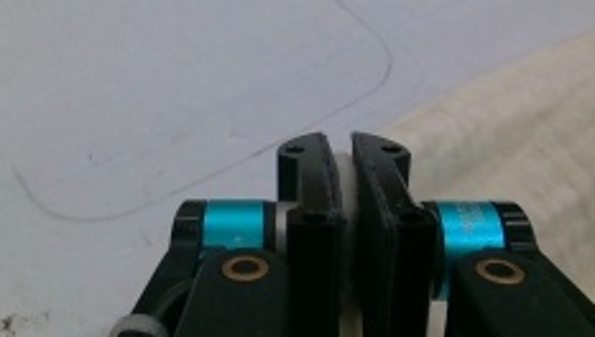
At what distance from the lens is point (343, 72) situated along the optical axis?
0.210 m

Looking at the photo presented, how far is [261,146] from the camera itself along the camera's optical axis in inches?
7.26

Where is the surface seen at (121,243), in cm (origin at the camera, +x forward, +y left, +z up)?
(15.9, 5.1, -2.2)

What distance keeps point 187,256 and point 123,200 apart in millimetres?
97

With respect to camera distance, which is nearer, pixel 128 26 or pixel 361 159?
pixel 361 159

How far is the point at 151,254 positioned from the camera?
0.516 feet

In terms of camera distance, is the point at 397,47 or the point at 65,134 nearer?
the point at 65,134

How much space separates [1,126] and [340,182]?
142 millimetres

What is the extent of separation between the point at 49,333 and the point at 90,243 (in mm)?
27

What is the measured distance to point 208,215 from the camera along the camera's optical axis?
8.5 cm

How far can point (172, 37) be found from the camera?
0.719ft

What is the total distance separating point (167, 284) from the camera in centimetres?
7.4

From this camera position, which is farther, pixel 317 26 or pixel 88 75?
pixel 317 26

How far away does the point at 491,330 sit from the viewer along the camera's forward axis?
0.199 ft

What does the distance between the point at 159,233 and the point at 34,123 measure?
66mm

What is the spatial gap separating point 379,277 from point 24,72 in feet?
0.573

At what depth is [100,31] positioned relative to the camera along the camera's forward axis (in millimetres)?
220

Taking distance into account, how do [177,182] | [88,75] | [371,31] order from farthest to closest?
1. [371,31]
2. [88,75]
3. [177,182]

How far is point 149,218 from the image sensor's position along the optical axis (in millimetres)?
165

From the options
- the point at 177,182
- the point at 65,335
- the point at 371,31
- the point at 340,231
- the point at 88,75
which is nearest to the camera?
the point at 340,231

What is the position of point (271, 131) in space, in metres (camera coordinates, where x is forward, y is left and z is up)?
(0.189, 0.009, 0.013)

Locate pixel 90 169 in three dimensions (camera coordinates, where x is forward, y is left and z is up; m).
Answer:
(0.175, 0.066, 0.000)
